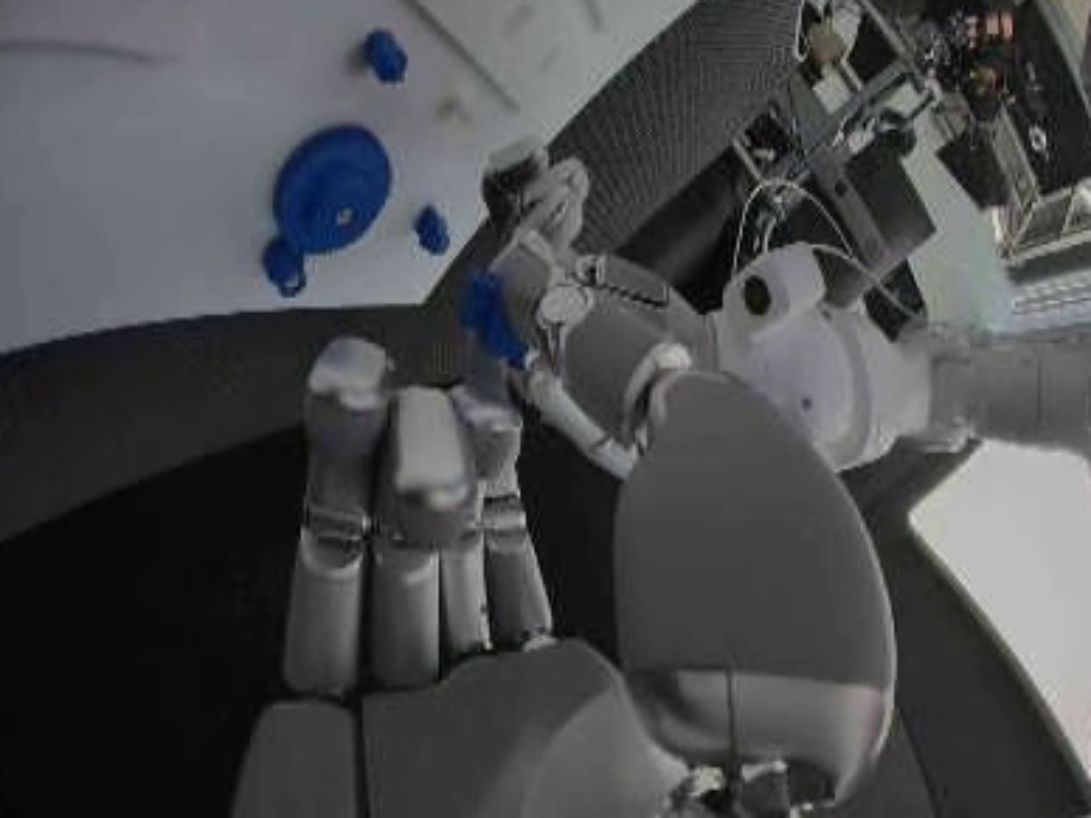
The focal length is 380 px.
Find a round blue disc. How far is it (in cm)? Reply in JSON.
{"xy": [333, 186], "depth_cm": 13.8}
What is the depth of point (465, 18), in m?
0.124
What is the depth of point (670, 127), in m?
0.352
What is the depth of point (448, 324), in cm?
41.4
